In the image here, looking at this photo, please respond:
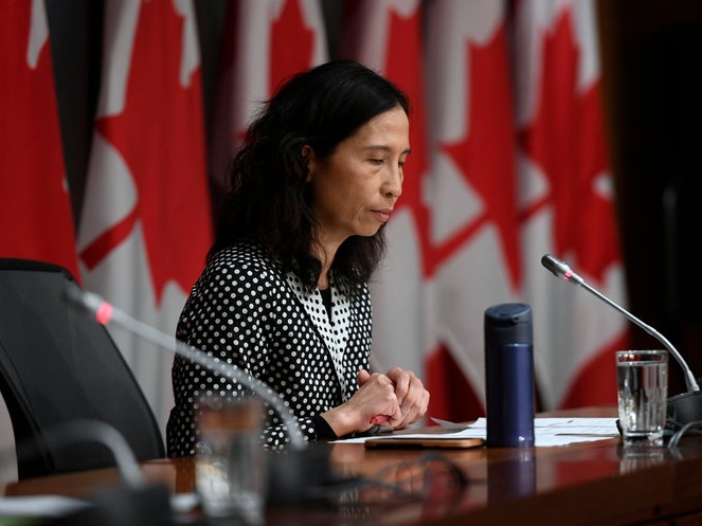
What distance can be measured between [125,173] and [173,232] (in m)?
0.32

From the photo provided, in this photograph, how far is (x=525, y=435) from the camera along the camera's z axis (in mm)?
3440

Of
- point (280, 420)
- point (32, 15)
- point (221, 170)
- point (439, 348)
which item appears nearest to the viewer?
point (280, 420)

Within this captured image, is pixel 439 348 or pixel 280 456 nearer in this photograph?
pixel 280 456

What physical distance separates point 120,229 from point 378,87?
1.41 m

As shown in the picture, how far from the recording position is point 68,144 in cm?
645

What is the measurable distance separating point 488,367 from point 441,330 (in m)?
4.77

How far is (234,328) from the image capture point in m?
4.15

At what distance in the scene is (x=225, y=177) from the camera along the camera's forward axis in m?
6.04

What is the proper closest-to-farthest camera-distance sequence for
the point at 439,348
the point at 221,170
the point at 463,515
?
1. the point at 463,515
2. the point at 221,170
3. the point at 439,348

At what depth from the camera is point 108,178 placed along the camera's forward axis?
19.5ft

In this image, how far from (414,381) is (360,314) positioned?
0.55 metres

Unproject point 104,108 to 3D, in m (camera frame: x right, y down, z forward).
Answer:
(-0.64, -0.40, 5.95)

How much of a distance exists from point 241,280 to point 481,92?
3993mm

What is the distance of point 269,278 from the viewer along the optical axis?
434 cm

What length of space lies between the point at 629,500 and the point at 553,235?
5916 millimetres

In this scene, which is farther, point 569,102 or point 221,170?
point 569,102

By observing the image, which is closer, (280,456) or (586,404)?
(280,456)

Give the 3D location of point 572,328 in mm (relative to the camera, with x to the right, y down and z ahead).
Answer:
(821, 244, 8566)

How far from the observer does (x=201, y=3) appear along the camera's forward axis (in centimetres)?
715

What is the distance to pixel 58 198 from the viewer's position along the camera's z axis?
18.6 feet

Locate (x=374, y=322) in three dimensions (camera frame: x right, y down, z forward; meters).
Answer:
(0.07, 0.19, 7.30)

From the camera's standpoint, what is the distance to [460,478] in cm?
254
